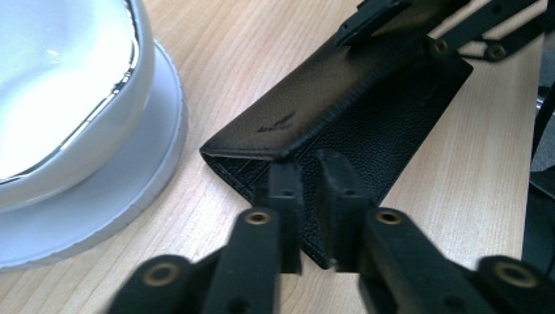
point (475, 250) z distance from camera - 171mm
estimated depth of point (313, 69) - 169mm
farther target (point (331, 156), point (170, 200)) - point (170, 200)
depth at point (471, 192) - 185mm
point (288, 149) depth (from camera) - 93mm
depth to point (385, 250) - 60mm
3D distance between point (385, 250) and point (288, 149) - 44mm
